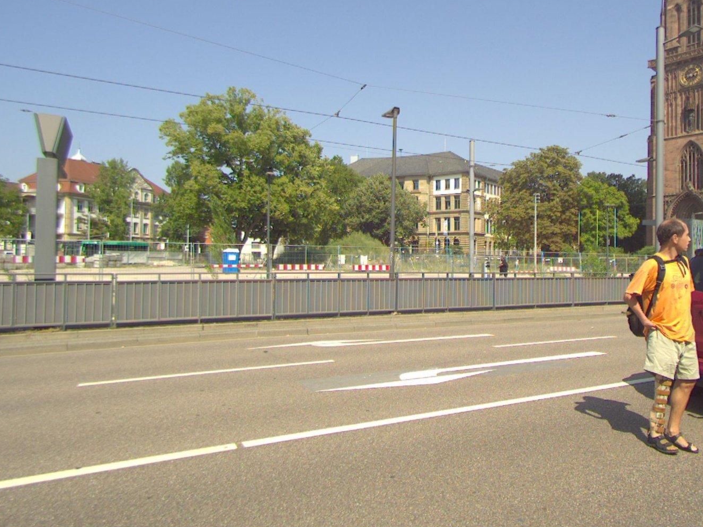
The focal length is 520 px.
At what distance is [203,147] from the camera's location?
62.5 meters

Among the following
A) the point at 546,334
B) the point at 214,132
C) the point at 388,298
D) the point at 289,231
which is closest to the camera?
the point at 546,334

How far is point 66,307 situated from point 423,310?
7.03m

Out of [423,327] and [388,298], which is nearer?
[423,327]

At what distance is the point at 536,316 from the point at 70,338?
32.8ft

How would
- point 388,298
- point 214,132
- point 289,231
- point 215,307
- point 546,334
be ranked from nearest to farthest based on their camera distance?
point 546,334
point 215,307
point 388,298
point 214,132
point 289,231

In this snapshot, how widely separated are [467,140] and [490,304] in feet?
46.7

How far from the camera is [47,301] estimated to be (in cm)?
942

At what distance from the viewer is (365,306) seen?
11.7 m

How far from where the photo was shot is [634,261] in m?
3.79

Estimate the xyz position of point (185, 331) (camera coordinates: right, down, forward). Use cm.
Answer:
(-290, 114, 969)

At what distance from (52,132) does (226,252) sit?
39080 millimetres

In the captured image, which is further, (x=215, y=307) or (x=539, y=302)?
(x=539, y=302)

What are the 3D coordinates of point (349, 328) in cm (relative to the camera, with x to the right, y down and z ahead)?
(-1, 126, 1070)

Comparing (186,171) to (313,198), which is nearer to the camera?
(186,171)

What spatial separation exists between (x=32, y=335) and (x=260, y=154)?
56.3 meters

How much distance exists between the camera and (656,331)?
373 centimetres

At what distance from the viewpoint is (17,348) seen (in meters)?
8.81

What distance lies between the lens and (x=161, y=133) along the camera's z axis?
61056 mm

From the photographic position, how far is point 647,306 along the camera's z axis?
3830mm

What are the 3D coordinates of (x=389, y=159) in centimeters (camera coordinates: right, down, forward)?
(90, -233, 1204)

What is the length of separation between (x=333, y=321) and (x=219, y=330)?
2266mm

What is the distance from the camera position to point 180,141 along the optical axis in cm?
5991
